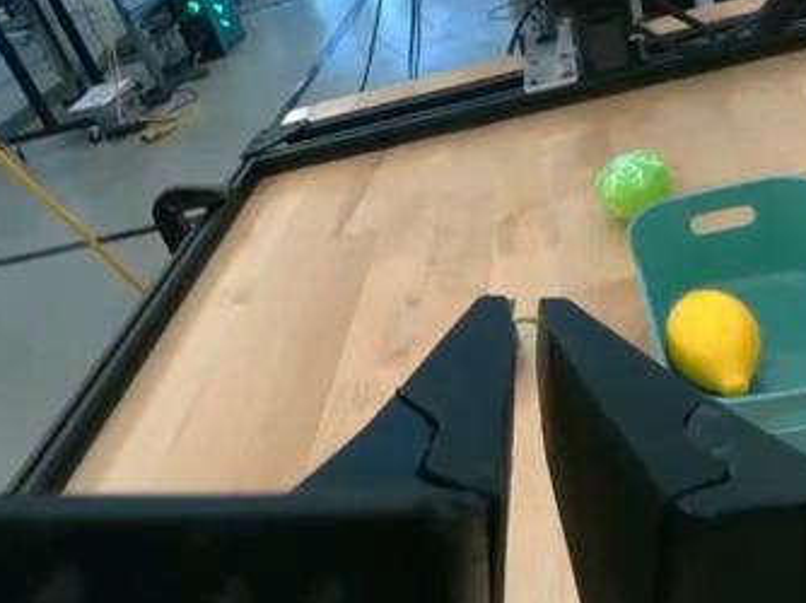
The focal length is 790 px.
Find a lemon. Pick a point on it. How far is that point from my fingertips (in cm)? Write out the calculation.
Where the fingertips would meet: at (529, 340), depth ≈ 11.0 cm
Lemon: at (710, 324), depth ≈ 35.6 cm
Forward = object depth - fingertip depth = 35.6 - 11.0 = 24.6 cm
Right of the fingertips ≈ 10.5 cm
Down from the fingertips ≈ 3.6 cm
Straight-line distance = sqrt(forward^2 + right^2 + down^2) = sqrt(24.6^2 + 10.5^2 + 3.6^2) = 27.0 cm
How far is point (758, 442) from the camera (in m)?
0.07
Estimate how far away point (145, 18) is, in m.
4.38
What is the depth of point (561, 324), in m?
0.10
